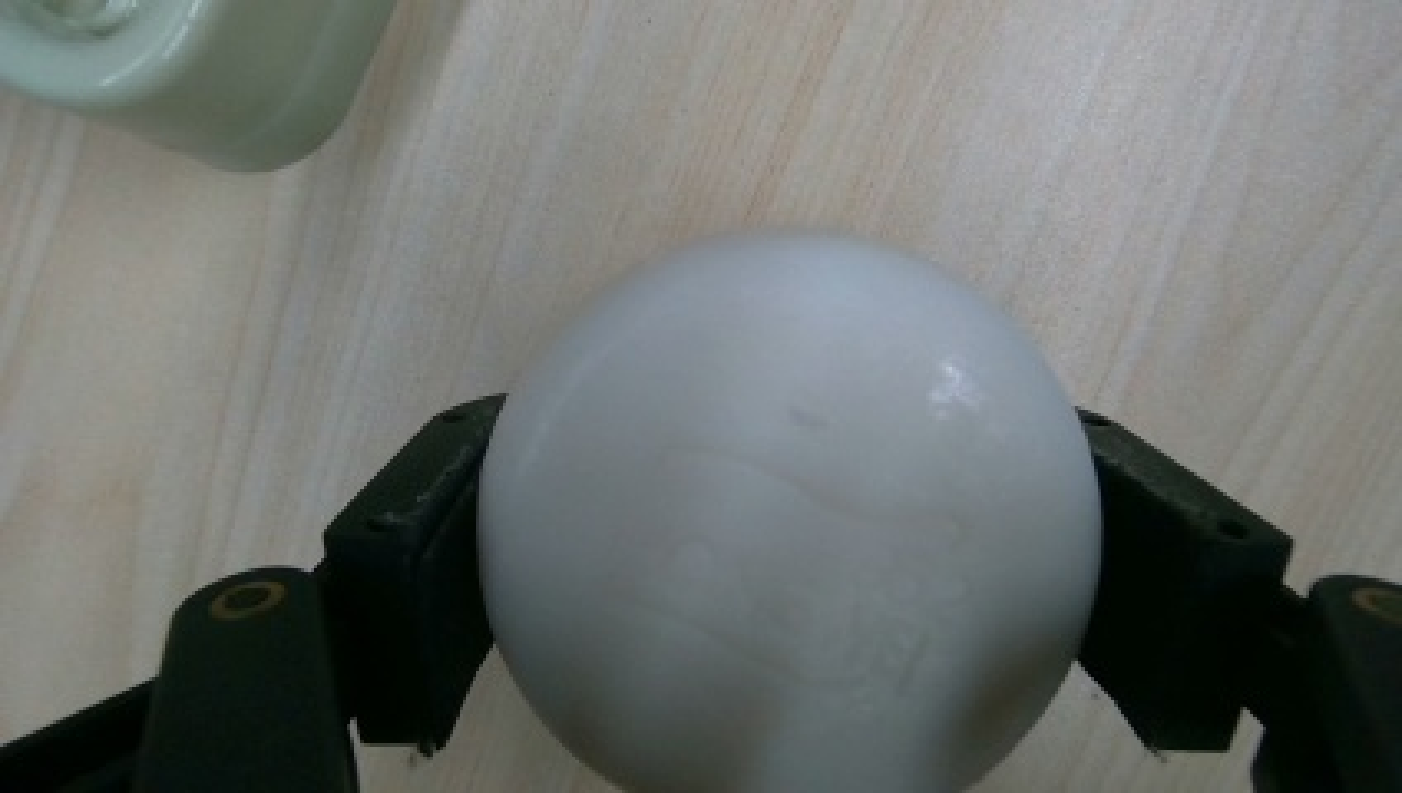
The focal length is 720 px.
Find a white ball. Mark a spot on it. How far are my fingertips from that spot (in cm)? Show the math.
Where the fingertips would meet: at (762, 444), depth: about 11.4 cm
White ball: at (791, 517), depth: about 6.7 cm
Ahead = object depth - fingertip depth = 6.7 - 11.4 = -4.7 cm
Right of the fingertips: about -0.1 cm
Down from the fingertips: about 0.4 cm
Distance = sqrt(ahead^2 + right^2 + down^2) = sqrt((-4.7)^2 + (-0.1)^2 + 0.4^2) = 4.7 cm
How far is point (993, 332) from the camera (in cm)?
7.2
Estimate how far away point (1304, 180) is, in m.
0.11
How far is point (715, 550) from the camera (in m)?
0.07
